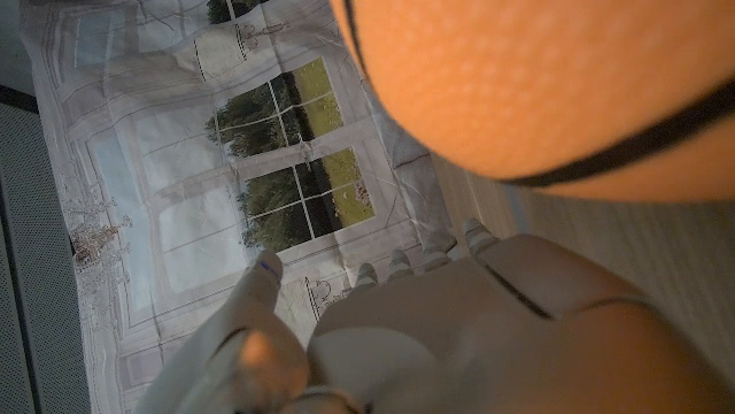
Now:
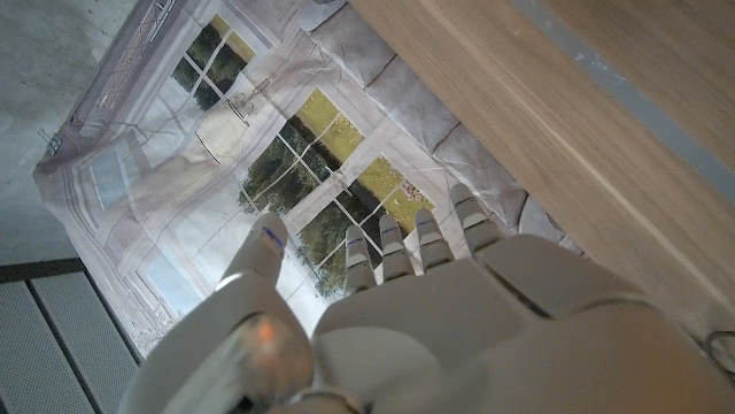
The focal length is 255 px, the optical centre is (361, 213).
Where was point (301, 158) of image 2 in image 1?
[280, 114]
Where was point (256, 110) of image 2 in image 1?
[258, 49]
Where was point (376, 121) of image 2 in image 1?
[359, 115]
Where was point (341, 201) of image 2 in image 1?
[298, 171]
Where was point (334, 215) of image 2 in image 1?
[287, 180]
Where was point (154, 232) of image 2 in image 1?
[116, 114]
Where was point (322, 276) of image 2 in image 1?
[252, 228]
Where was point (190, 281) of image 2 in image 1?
[133, 175]
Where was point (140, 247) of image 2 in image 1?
[97, 122]
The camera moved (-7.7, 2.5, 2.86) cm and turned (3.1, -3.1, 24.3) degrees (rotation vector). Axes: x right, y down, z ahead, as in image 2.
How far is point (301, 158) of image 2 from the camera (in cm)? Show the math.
Same point in image 1: (280, 114)
Lens distortion: small, but non-square pixels can throw off triangulation
Depth by eye ≈ 54.2 cm
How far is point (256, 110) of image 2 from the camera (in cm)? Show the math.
Same point in image 1: (258, 49)
Lens distortion: small, but non-square pixels can throw off triangulation
Depth by eye ≈ 57.6 cm
